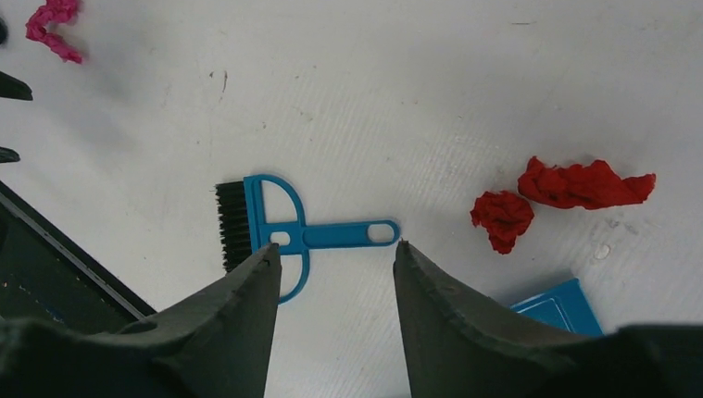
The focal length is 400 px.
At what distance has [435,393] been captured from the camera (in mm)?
85

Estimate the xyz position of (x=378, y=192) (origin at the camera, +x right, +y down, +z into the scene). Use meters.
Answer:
(0.018, -0.005, 0.291)

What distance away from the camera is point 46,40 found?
40.7 centimetres

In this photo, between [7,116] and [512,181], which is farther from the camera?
[7,116]

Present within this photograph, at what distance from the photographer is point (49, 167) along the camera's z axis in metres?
0.437

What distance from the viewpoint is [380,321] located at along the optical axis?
0.969 ft

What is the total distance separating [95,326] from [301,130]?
331mm

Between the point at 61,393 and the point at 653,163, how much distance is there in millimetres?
278

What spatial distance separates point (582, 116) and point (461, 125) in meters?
0.069

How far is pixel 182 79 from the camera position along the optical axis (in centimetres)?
35.5

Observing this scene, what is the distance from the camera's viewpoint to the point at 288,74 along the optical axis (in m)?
0.313

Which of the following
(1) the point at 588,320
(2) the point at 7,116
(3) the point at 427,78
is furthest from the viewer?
(2) the point at 7,116

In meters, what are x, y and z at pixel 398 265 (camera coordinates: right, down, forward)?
(0.016, 0.023, 0.139)

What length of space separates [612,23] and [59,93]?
1.659 feet

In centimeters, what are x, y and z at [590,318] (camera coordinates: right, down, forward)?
(14.1, 7.1, 23.8)

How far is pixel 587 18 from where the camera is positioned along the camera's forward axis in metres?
0.236

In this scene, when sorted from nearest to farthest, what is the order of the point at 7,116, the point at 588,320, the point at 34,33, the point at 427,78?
the point at 588,320 < the point at 427,78 < the point at 34,33 < the point at 7,116

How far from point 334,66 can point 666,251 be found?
0.789 feet

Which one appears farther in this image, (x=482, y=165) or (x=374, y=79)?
(x=374, y=79)

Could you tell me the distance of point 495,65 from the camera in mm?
257

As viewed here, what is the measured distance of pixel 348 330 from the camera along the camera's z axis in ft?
1.002

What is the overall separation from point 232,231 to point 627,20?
0.306 meters

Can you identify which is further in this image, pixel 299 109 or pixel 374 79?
pixel 299 109
